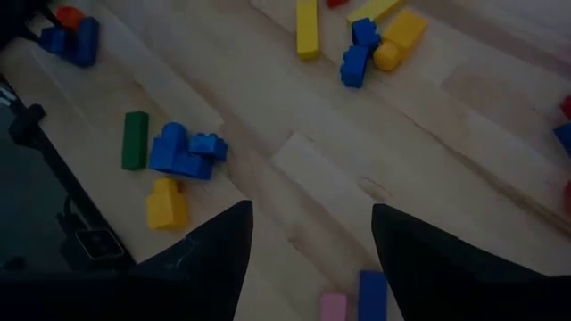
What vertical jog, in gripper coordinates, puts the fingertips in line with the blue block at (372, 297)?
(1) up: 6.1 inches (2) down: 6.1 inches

2

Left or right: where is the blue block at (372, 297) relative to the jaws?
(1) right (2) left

1

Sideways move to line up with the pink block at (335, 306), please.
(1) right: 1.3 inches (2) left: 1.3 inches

1

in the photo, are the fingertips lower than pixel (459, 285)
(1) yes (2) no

2

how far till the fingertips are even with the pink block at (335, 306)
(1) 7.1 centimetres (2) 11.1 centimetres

2

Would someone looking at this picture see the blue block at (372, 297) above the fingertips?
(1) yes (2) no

2

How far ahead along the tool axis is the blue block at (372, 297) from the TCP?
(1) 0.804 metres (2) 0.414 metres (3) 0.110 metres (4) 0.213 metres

3

